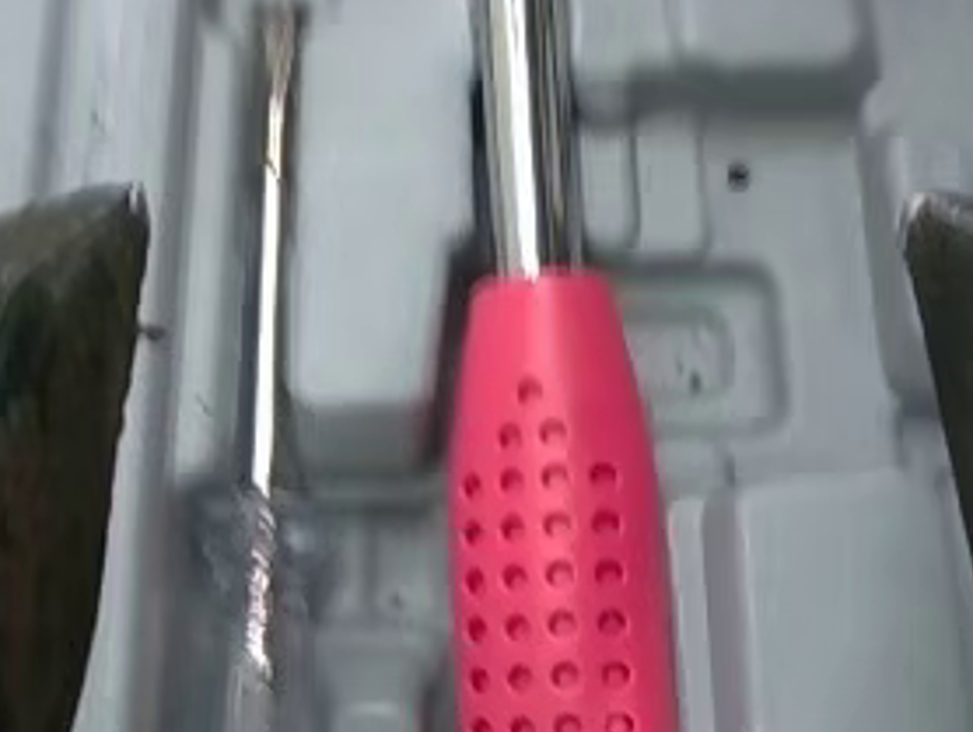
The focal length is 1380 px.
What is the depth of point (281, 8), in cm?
16.6
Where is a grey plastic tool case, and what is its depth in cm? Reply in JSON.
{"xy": [887, 1], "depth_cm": 16.4}
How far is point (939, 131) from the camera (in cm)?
15.7
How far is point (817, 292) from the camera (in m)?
0.151
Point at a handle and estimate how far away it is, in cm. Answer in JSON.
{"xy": [551, 474], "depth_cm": 13.5}
